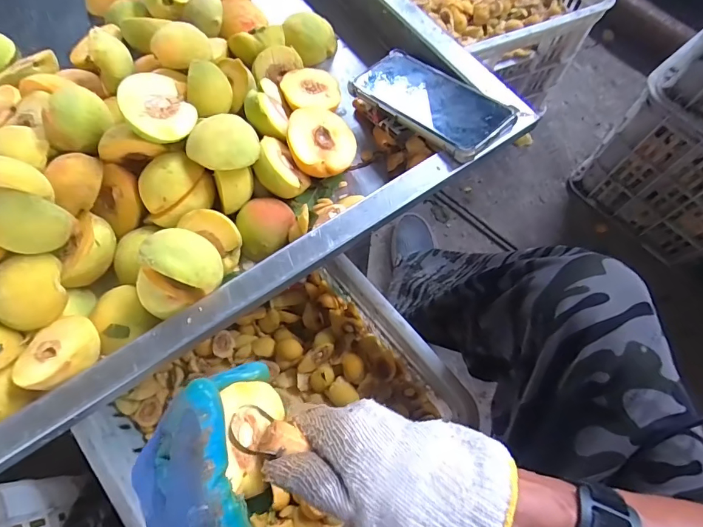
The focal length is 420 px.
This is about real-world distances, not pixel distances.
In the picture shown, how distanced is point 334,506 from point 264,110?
334 millimetres

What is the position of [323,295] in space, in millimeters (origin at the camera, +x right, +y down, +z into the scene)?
(-42, 47, 618)

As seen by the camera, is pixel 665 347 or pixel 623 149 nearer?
pixel 665 347

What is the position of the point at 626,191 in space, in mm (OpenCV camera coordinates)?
(527, -138, 801)

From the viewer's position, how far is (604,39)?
1.039m

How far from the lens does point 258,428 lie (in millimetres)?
267

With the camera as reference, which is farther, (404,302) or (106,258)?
(404,302)

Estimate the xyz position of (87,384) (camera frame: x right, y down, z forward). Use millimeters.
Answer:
(-192, 88, 304)

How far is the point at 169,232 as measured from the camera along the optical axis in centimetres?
32.4

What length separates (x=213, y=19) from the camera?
1.520 feet

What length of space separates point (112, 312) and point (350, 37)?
44.7 centimetres

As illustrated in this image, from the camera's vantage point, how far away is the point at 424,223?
83.3 centimetres

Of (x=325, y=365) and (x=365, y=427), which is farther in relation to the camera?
(x=325, y=365)

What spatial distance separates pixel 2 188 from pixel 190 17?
29.0cm

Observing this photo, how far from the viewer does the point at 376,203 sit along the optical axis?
363 mm

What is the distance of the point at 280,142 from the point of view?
40.6cm

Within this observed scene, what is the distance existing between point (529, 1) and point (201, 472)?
90.9 cm

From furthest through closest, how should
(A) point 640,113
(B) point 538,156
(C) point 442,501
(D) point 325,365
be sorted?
(B) point 538,156 > (A) point 640,113 > (D) point 325,365 > (C) point 442,501

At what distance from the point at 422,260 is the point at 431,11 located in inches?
17.69

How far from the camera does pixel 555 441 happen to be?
32.2 centimetres

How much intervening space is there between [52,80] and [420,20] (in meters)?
0.366

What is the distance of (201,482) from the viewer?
209mm

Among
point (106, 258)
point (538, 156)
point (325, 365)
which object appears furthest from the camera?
point (538, 156)
